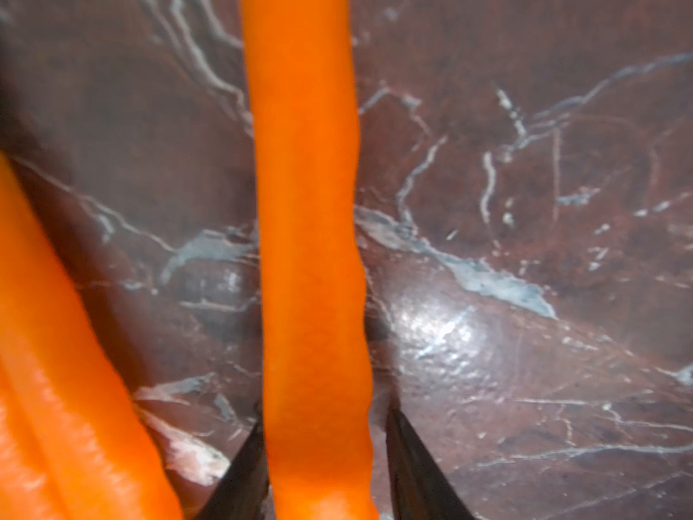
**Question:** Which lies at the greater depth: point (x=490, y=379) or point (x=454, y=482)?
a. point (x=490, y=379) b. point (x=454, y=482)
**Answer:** b

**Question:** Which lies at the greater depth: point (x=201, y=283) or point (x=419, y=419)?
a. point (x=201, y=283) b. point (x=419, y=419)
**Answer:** b

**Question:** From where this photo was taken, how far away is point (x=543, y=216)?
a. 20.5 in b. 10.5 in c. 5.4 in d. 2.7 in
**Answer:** d

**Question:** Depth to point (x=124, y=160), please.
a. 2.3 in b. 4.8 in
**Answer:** a

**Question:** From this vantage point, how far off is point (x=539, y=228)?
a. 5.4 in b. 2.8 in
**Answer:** b

